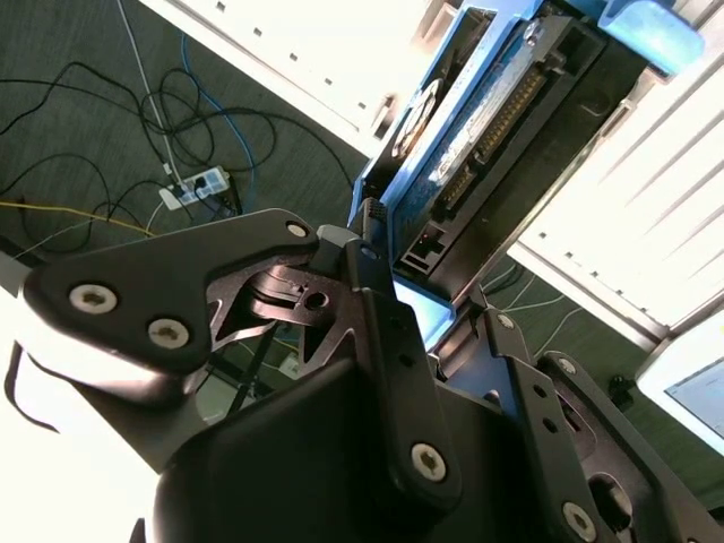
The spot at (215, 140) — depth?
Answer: 133.1 cm.
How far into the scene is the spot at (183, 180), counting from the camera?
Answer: 139.8 cm.
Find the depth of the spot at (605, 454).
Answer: 10.2 cm.
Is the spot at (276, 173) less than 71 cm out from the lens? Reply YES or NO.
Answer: NO.
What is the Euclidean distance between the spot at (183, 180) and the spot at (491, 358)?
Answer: 144.4 cm.
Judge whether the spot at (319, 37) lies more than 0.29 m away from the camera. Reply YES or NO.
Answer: YES.
